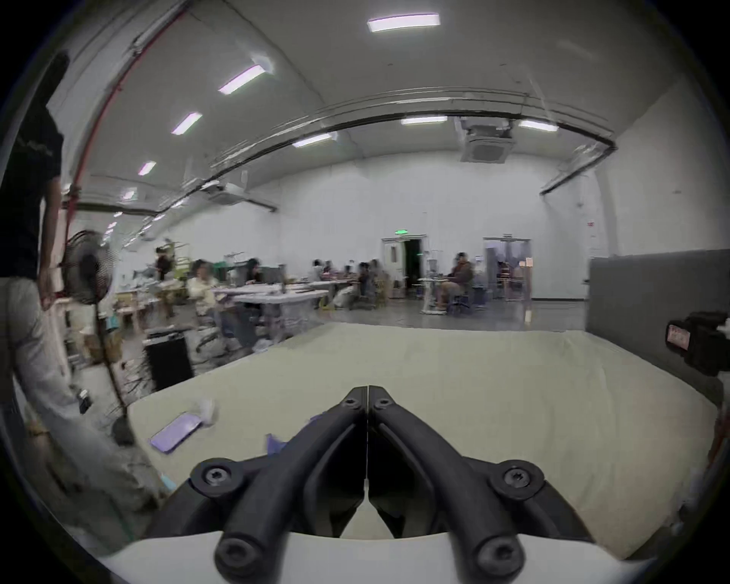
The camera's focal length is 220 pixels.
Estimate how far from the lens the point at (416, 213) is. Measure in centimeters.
roughly 685.1 cm

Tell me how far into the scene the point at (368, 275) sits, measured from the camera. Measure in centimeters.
roughly 492.6 cm

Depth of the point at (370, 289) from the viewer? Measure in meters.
roughly 4.983 m

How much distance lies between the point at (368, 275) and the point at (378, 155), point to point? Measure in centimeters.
roughly 513.3 cm

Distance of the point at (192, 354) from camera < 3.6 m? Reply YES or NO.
YES

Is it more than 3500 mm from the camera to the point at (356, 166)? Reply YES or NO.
YES

